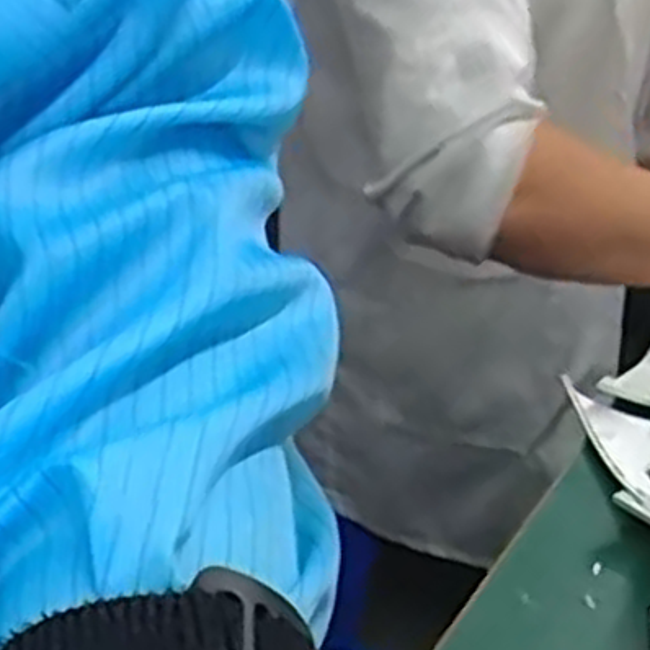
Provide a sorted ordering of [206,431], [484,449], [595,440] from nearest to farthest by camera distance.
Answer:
1. [206,431]
2. [595,440]
3. [484,449]

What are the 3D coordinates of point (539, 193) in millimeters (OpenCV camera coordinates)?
(144, -88, 740)

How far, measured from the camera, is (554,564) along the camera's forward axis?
0.618m

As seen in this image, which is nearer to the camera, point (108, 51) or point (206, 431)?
point (206, 431)

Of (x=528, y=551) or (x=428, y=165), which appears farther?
(x=428, y=165)

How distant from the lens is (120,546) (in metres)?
0.192

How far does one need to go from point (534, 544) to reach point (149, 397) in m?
0.444

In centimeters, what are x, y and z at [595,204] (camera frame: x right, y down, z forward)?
(17.6, -7.8, 71.9)

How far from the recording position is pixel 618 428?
0.712m

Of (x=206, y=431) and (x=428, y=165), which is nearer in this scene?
(x=206, y=431)

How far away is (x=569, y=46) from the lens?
0.796 m

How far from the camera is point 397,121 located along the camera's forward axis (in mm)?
774

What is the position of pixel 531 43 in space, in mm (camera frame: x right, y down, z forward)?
(142, -192, 765)

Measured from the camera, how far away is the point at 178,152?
0.274 m

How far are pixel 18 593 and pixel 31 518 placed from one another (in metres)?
0.013

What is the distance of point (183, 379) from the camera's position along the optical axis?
0.235 metres

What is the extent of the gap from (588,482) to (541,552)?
72 millimetres

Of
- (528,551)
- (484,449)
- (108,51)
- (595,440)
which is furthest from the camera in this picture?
(484,449)

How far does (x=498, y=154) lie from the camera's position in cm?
72.0

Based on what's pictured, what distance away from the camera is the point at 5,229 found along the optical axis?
231 mm

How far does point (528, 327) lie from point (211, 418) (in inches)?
31.08

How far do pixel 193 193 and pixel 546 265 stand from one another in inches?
21.33
